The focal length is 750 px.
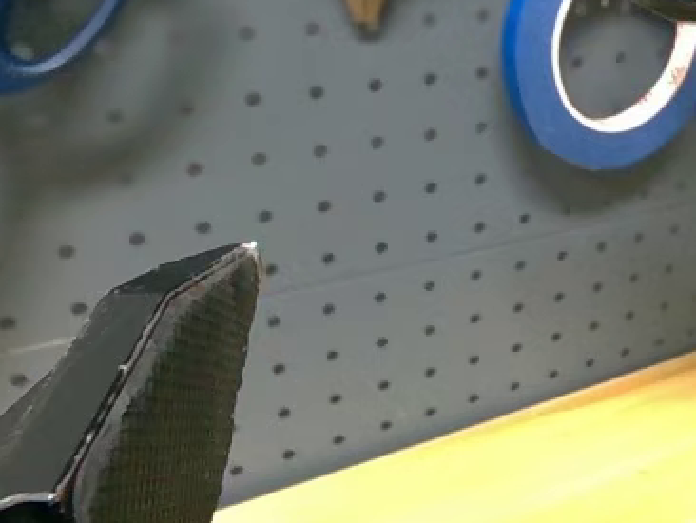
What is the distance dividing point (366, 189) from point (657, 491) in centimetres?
19.3

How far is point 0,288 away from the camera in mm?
292

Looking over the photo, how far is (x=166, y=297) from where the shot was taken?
83 millimetres

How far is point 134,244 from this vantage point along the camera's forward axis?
0.297 metres

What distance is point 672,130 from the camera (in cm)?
33.5

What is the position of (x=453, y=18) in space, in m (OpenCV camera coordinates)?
(0.042, -0.099, 0.295)

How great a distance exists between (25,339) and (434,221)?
6.77 inches

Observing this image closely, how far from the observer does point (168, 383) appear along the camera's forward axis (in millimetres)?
76

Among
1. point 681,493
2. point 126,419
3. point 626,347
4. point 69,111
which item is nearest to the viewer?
point 126,419

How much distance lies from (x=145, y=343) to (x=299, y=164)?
0.766 feet

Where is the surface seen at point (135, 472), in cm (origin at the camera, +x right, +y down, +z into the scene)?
(-1.8, 1.9, 7.0)

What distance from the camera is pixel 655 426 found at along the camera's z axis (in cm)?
36.8

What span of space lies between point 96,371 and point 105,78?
0.707 ft

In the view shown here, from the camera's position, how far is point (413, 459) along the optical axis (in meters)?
0.365

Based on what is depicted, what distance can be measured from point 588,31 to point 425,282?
0.137m

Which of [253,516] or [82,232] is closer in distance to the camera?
[82,232]

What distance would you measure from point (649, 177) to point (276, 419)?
0.221m

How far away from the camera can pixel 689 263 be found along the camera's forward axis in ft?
1.334

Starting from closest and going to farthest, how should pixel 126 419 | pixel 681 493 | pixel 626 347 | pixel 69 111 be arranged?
pixel 126 419 < pixel 69 111 < pixel 681 493 < pixel 626 347

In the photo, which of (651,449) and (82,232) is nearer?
(82,232)

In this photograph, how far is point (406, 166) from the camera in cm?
32.2

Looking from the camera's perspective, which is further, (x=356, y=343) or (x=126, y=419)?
(x=356, y=343)

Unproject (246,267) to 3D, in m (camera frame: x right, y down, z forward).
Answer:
(-0.014, 0.001, 0.105)
